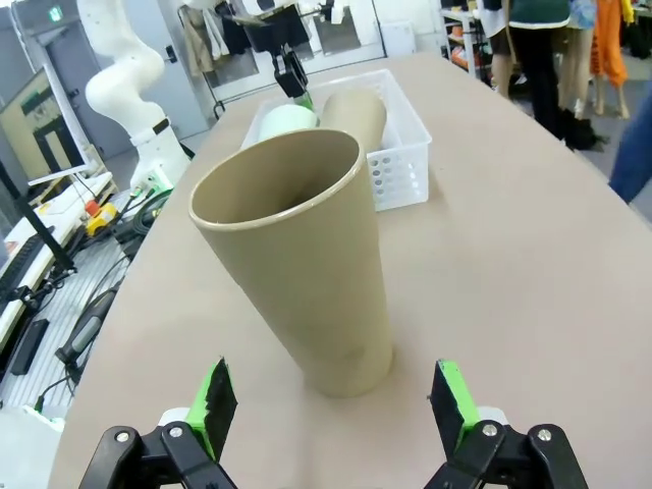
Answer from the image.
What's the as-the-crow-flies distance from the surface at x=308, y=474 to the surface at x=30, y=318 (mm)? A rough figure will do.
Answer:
879 mm
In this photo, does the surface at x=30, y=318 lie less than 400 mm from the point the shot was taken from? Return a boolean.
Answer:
false
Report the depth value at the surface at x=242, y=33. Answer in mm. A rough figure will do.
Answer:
3239 mm
